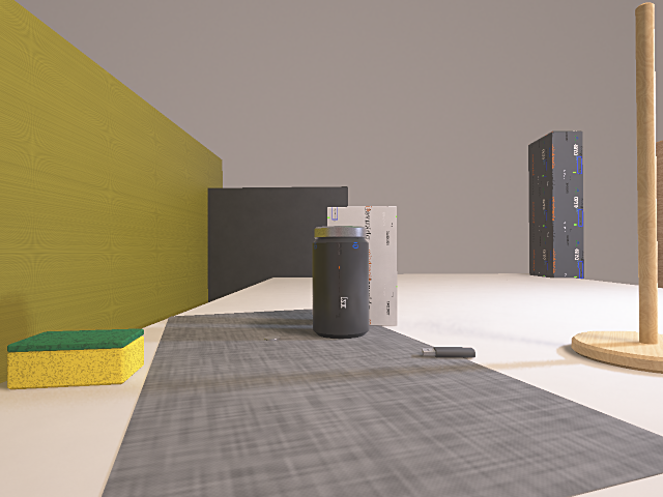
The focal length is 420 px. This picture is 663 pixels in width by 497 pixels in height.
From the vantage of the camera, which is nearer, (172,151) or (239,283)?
(172,151)

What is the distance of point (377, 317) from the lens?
0.59m

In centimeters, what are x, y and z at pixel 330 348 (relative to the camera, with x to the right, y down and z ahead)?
(-0.1, 10.9, 45.2)

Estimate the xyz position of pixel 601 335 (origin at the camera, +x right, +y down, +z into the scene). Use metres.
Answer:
(0.288, 0.094, 0.443)

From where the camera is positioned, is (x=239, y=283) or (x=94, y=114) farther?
(x=239, y=283)

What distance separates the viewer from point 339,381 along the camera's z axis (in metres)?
0.34

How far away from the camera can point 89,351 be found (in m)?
0.33

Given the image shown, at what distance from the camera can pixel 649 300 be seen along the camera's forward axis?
404 millimetres

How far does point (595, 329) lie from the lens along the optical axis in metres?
0.55

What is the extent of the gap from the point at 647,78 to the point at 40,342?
596 mm

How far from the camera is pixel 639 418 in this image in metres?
0.26

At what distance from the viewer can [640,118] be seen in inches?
16.09

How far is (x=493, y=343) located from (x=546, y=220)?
1.32 m

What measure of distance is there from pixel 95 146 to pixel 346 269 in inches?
29.44

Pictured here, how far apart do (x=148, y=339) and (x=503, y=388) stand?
1.331ft

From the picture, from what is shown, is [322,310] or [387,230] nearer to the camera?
[322,310]

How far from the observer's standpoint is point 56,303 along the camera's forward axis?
0.80 m

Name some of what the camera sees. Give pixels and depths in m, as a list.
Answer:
- plug (450, 352): 0.406 m
- sponge (75, 358): 0.329 m
- jar (340, 282): 0.495 m
